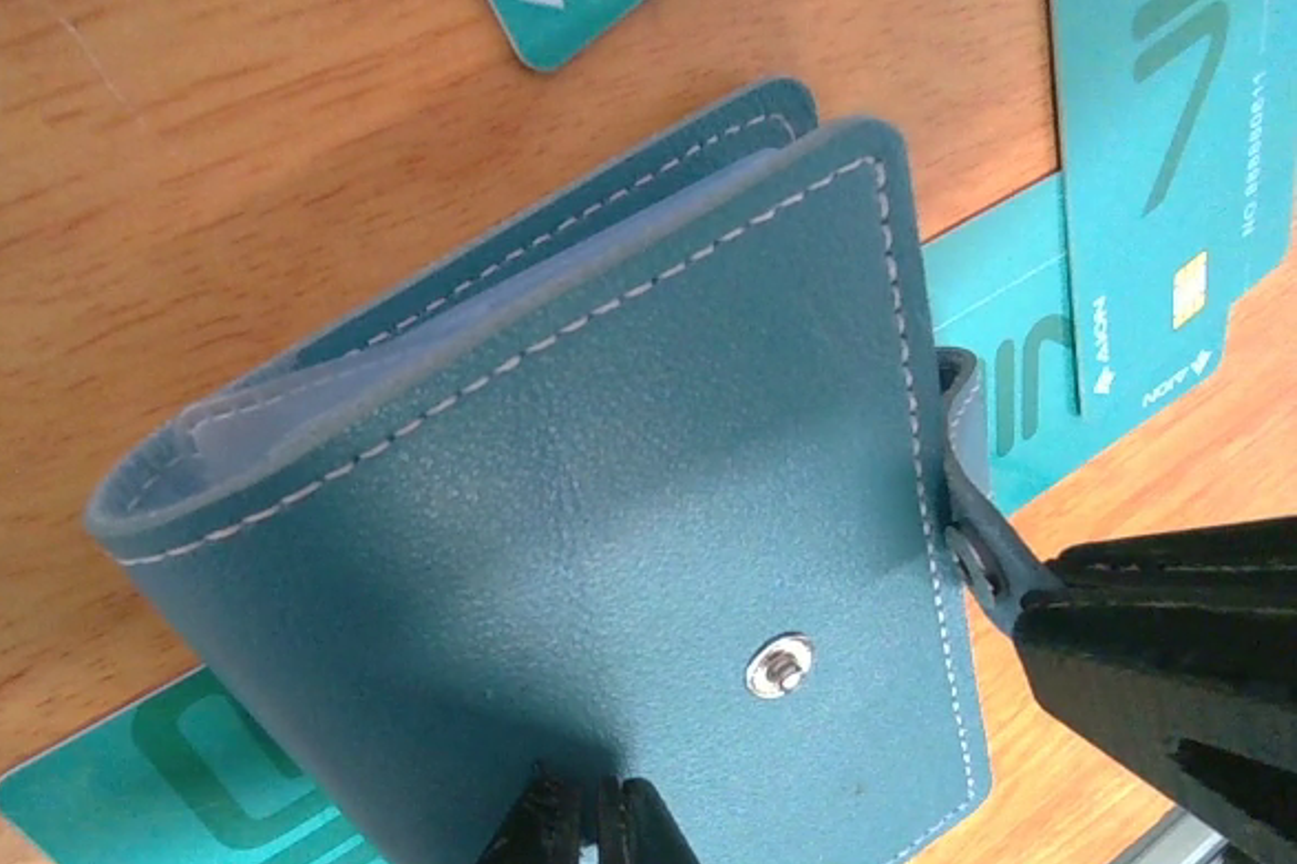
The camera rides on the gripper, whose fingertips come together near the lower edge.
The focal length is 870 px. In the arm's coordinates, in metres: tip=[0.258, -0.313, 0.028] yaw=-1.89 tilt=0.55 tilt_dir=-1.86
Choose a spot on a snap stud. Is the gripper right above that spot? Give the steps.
Snap stud: pixel (778, 666)
Going straight down, the gripper lands at: (588, 826)
Offset right in the image: about 0.022 m
Offset up in the image: about 0.016 m
Image right, in the arm's axes = (cos(yaw), sin(yaw)) = (cos(-1.89), sin(-1.89)) = (-0.314, -0.949)
Image up, in the arm's axes = (-sin(yaw), cos(yaw)) = (0.949, -0.314)
Move = offset right * image right + offset up * image up = 0.022 * (-0.314, -0.949) + 0.016 * (0.949, -0.314) = (0.008, -0.026) m
New position = tip + move = (0.258, -0.313) + (0.008, -0.026) = (0.266, -0.339) m
Length of the move = sqrt(0.008^2 + (-0.026)^2) = 0.027 m
Lined up (within 0.02 m)? 0.027 >= 0.02, so no
